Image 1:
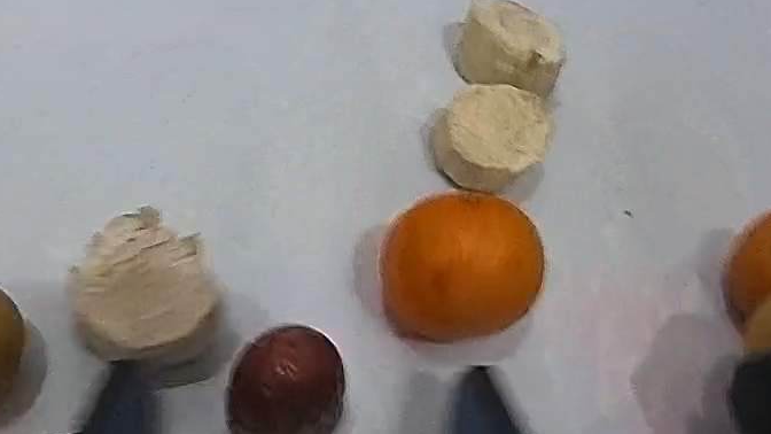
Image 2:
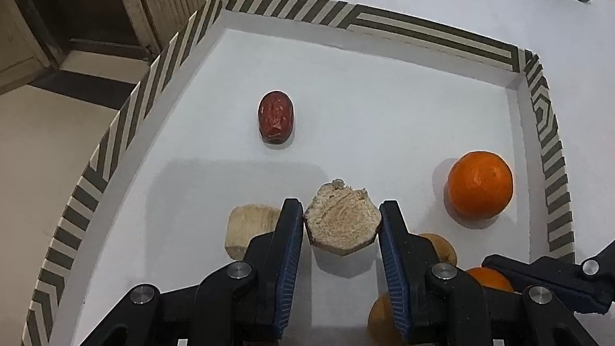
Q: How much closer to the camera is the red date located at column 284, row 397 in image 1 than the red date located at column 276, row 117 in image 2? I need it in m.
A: 0.059 m
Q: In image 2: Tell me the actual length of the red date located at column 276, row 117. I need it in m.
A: 0.029 m
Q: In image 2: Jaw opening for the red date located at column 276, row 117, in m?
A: 0.019 m
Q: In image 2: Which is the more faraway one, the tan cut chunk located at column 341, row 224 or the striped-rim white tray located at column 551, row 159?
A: the striped-rim white tray
